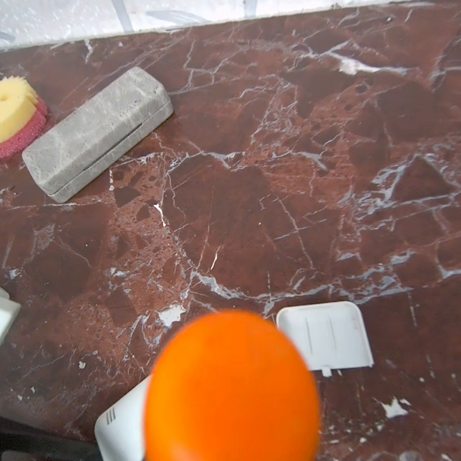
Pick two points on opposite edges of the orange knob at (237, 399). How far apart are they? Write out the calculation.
Real size: about 3.9 cm
Edge pixels: (147, 399), (318, 399)
Apparent size = 318 - 147 = 171 px
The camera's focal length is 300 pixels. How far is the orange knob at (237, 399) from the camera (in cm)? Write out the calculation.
Distance from the camera = focal length * real size / apparent size = 300 * 3.9 / 171 = 6.8 cm
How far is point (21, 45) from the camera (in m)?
0.571
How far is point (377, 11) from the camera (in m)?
0.349
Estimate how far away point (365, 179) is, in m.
0.254
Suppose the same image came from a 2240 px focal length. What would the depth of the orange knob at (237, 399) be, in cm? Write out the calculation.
Distance from the camera = focal length * real size / apparent size = 2240 * 3.9 / 171 = 51.1 cm
